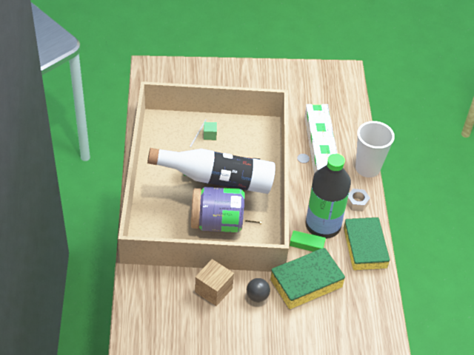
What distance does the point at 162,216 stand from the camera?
173.9 centimetres

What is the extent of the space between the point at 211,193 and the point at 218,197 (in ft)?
0.056

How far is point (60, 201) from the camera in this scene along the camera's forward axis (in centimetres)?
241.3

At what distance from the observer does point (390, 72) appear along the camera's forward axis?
316.9 centimetres

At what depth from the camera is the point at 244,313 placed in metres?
1.612

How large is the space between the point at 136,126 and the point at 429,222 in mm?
1250

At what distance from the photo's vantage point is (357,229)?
171.1 cm

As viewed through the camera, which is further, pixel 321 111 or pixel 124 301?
pixel 321 111

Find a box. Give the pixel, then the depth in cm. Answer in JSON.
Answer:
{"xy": [319, 134], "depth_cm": 185.0}

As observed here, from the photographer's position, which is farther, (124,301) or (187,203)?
(187,203)

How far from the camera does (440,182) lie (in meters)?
2.852

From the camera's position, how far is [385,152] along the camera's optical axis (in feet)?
5.817

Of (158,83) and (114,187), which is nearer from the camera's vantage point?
(158,83)

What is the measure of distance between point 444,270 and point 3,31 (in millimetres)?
1511

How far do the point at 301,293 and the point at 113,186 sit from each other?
128.0cm

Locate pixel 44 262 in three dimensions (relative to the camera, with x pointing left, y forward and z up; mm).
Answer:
(453, 2165, -200)

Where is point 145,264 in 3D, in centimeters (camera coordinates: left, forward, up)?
(16.6, 166.7, -15.8)

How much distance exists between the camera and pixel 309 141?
6.169ft

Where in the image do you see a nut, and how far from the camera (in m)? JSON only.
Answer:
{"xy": [360, 196], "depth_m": 1.787}
